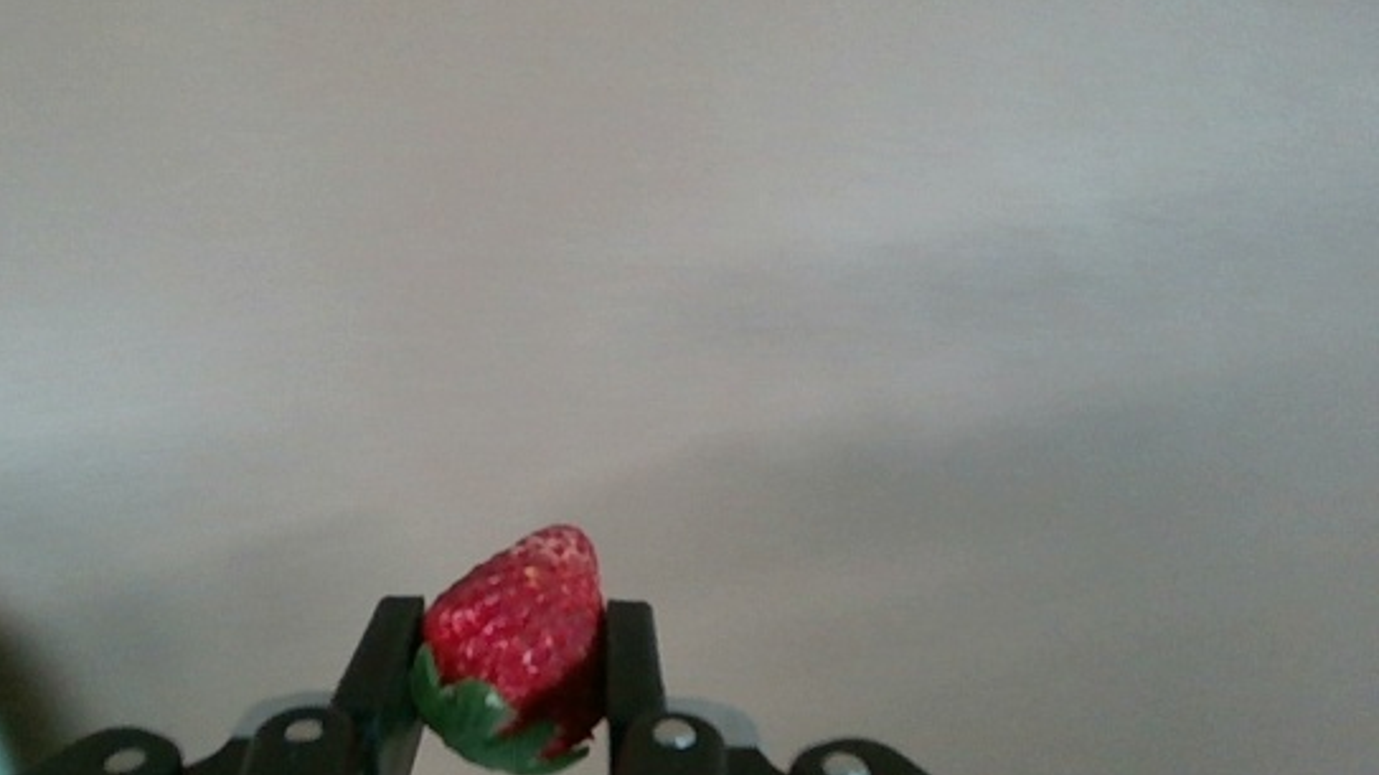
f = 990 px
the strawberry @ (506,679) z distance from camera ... 13.9 cm
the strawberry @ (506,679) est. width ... 2.7 cm
